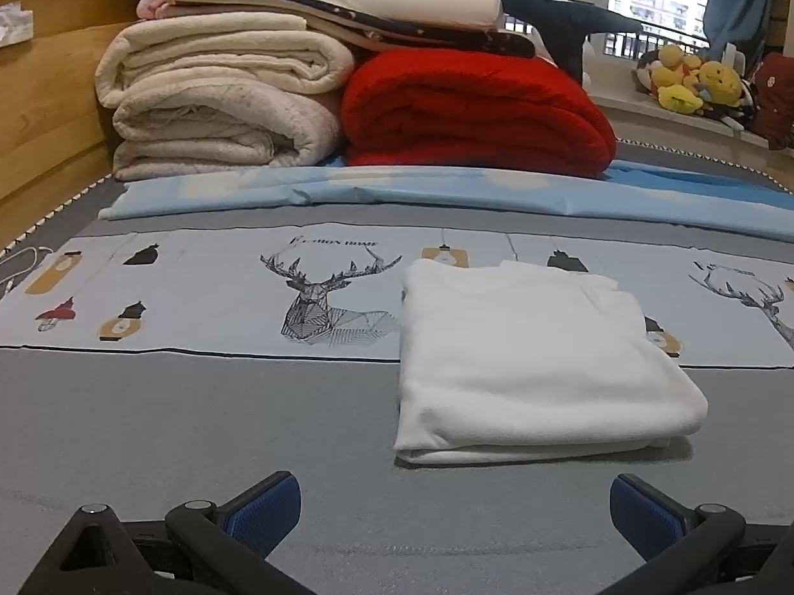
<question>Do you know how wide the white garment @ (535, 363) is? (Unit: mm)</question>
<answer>232 mm</answer>
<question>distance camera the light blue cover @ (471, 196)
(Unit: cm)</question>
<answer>78 cm</answer>
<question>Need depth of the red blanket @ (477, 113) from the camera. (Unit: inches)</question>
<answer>33 in</answer>
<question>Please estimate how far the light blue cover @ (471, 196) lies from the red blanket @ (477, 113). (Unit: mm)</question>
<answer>211 mm</answer>
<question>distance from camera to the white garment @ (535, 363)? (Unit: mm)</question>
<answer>377 mm</answer>
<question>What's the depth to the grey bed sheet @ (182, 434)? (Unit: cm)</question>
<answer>35 cm</answer>
